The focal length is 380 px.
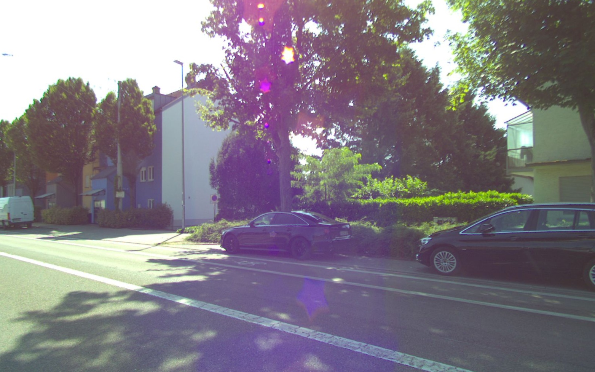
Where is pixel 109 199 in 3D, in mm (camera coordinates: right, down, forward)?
(-15713, 1120, 30531)

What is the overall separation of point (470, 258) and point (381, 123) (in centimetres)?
2287

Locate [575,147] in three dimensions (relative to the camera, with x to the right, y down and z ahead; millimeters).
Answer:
(11364, -1523, 16665)

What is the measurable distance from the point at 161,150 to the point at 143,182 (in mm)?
3757

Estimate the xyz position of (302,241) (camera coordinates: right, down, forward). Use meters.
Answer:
(0.13, 1.58, 11.13)

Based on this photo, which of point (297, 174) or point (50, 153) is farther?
point (50, 153)

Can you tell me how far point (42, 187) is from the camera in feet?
149

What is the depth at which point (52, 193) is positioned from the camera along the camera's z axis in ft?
124

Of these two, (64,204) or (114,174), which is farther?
(64,204)

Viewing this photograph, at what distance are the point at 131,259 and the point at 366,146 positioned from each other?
74.4ft

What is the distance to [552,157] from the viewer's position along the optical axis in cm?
1716

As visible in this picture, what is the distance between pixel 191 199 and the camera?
105 feet

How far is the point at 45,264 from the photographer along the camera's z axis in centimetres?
936

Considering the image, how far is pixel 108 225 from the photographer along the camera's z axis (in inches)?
1059

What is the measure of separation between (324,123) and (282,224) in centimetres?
496

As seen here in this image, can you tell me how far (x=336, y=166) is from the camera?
21.1 meters

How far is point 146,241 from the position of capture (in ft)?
59.9

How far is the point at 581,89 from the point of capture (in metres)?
9.07

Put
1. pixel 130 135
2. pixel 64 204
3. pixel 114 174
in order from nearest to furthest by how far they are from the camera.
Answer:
1. pixel 130 135
2. pixel 114 174
3. pixel 64 204

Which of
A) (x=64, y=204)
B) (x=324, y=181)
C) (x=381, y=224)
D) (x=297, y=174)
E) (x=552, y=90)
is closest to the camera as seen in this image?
(x=552, y=90)

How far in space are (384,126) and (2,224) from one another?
3267cm

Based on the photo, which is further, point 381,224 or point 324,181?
point 324,181

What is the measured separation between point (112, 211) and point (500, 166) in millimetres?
43013
